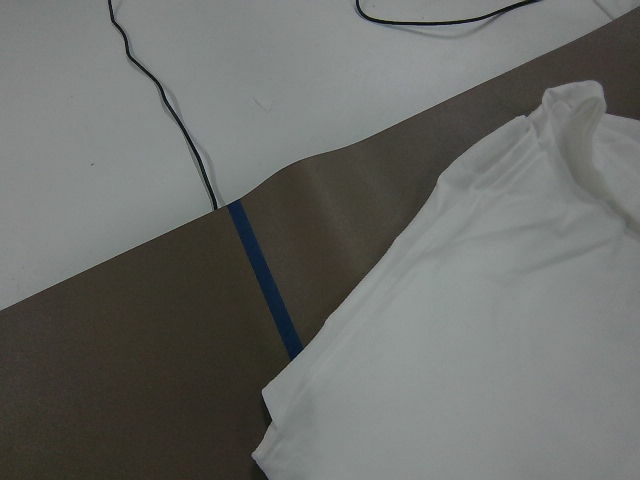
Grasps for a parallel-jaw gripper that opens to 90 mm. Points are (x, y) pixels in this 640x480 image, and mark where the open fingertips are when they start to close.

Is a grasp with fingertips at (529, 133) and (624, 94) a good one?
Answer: Yes

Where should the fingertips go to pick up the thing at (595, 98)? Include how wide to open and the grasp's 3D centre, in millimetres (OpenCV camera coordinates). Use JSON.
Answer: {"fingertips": [[518, 97], [554, 132]], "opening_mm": 35, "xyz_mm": [142, -85, 307]}

